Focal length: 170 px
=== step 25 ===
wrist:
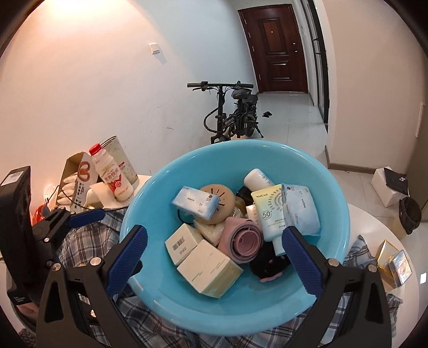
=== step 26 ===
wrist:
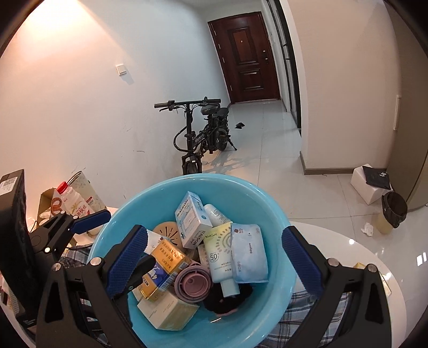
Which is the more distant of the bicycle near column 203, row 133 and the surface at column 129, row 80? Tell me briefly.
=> The bicycle near column 203, row 133 is farther.
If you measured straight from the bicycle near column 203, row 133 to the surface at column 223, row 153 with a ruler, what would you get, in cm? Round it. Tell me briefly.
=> About 62 cm, straight-line.
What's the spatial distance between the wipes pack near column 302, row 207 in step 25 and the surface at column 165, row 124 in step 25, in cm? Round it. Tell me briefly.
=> Approximately 120 cm.
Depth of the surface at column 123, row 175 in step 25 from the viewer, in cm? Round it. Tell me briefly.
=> It's about 45 cm away.
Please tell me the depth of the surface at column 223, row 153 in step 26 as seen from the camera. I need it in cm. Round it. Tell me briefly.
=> Approximately 203 cm.
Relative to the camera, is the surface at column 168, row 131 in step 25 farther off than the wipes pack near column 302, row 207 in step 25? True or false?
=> True
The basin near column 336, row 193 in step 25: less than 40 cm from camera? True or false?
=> True
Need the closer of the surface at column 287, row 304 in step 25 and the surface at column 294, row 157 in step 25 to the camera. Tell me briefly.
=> The surface at column 287, row 304 in step 25 is nearer.
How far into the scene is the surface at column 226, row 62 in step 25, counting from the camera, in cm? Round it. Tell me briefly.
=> Close to 190 cm.
